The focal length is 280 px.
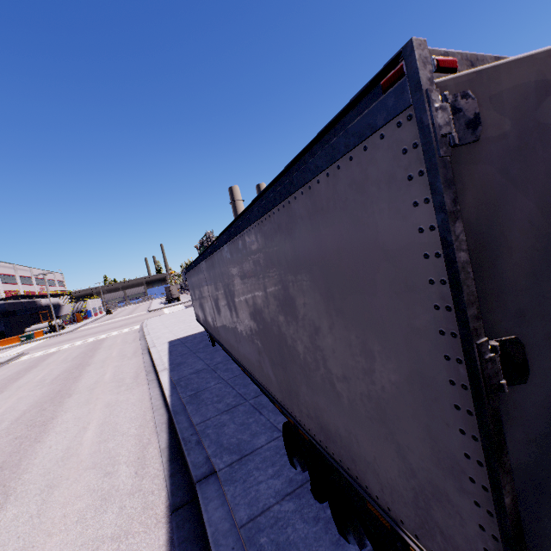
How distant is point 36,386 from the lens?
44.8 feet

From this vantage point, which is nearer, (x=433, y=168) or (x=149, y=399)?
(x=433, y=168)

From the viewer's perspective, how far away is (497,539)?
1.25m

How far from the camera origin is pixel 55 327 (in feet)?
162

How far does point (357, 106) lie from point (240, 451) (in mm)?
5163

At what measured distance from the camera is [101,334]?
99.1 feet

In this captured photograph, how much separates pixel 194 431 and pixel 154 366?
24.3ft

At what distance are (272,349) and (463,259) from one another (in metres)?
2.89

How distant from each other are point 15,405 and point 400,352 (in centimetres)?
1571

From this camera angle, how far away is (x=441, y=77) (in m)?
1.17

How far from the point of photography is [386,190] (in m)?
1.37

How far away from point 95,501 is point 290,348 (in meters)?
4.69

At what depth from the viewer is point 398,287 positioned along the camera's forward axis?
145 cm

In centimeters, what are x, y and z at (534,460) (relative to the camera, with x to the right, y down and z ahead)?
(113, 80, 120)

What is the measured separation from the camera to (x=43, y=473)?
5.89 metres

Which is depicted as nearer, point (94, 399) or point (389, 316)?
point (389, 316)

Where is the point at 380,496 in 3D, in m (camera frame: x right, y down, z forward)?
(0.79, 1.65, 2.06)

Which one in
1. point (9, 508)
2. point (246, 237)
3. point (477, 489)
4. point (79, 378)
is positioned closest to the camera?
point (477, 489)

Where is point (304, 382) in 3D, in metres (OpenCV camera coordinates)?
(0.31, 1.14, 2.94)

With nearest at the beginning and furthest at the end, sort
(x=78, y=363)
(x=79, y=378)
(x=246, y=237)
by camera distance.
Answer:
(x=246, y=237) < (x=79, y=378) < (x=78, y=363)

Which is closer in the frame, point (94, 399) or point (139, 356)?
point (94, 399)

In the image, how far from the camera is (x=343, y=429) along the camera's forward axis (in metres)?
2.36

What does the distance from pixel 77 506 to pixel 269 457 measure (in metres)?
3.42
